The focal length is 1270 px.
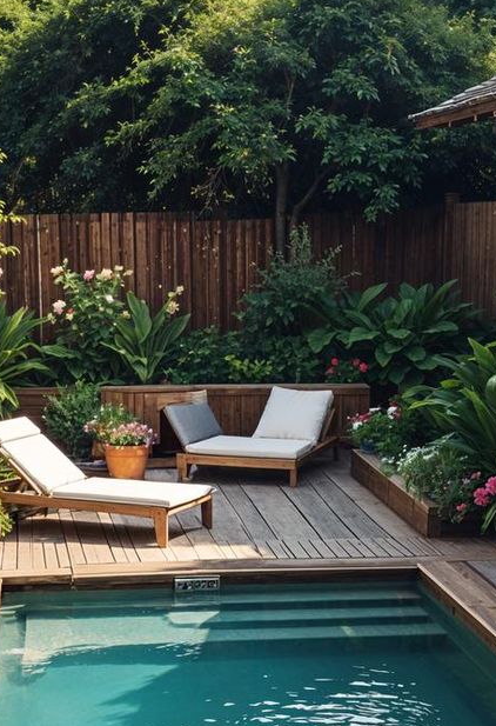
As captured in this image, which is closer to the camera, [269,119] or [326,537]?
[326,537]

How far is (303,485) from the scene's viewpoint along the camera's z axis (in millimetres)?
11191

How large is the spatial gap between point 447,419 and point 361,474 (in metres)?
1.93

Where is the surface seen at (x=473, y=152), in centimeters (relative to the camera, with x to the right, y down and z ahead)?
(255, -238, 1467)

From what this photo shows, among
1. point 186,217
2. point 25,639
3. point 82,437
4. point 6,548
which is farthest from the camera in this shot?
point 186,217

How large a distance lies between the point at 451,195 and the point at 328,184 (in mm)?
1562

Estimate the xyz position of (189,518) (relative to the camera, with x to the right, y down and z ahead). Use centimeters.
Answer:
(-46, 123, 1004)

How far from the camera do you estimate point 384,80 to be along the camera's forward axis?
46.6 feet

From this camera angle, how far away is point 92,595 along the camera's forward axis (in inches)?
325

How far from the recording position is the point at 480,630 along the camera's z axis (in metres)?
7.25

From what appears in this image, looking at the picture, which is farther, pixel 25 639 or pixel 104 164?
pixel 104 164

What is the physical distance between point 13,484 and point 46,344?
3937 millimetres

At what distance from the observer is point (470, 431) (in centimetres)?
940

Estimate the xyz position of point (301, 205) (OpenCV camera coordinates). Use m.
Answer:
(0.59, -1.74, 14.25)

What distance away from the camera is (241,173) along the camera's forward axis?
1465 cm

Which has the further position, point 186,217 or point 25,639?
point 186,217

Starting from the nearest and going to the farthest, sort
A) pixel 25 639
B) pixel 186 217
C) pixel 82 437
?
1. pixel 25 639
2. pixel 82 437
3. pixel 186 217

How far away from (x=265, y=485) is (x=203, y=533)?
1.83 m

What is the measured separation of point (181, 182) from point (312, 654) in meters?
8.68

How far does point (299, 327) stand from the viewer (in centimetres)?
1362

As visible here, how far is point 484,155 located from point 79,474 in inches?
284

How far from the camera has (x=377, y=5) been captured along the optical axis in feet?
47.3

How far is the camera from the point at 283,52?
13926 millimetres
